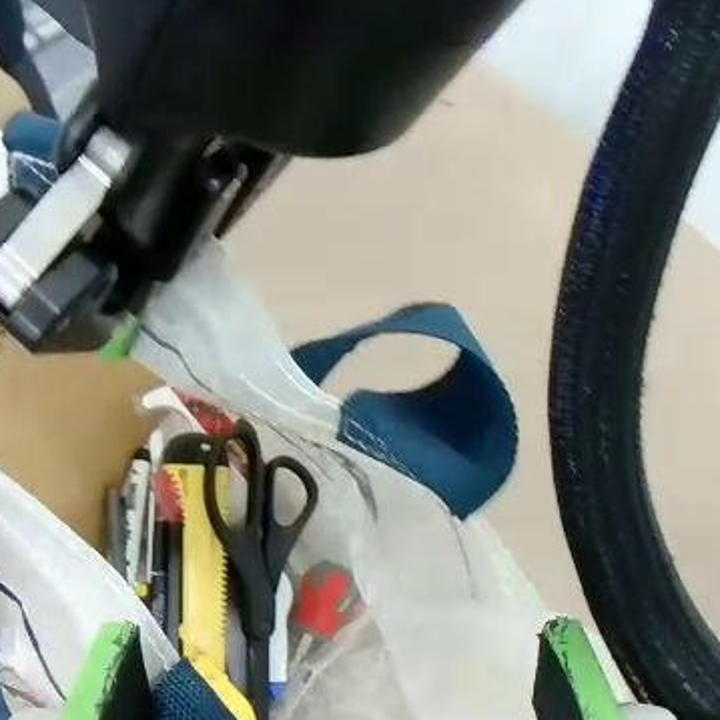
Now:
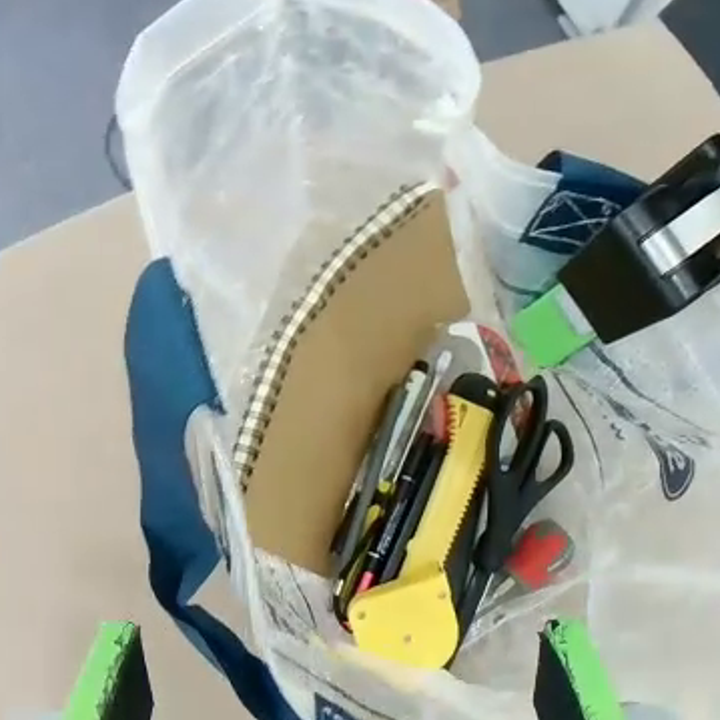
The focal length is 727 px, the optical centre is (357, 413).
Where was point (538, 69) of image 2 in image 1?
hidden
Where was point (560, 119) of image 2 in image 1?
hidden
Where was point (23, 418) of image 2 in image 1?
out of view
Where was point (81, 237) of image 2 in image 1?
out of view
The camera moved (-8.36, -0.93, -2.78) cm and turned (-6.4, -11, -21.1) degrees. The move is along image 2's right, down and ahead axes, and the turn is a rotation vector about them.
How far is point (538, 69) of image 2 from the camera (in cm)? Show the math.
Match in image 1: hidden, so can't triangulate
Depth ≈ 55.9 cm
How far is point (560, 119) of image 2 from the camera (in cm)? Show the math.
Match in image 1: hidden, so can't triangulate
Depth ≈ 54.9 cm
